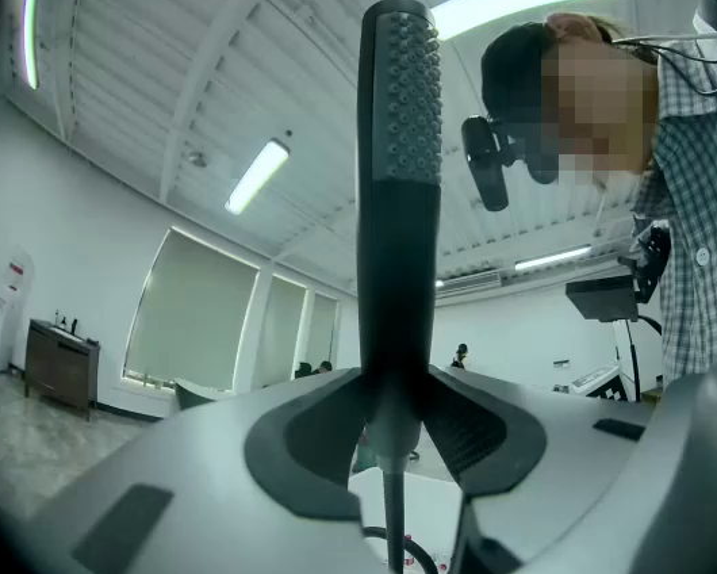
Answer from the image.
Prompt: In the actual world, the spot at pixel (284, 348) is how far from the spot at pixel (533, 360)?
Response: 4.4 meters.

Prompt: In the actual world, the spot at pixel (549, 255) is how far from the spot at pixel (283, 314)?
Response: 4.4 meters.

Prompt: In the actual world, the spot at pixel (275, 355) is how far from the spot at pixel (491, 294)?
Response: 4.0 meters.

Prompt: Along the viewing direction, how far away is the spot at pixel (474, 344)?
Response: 3.5 meters.

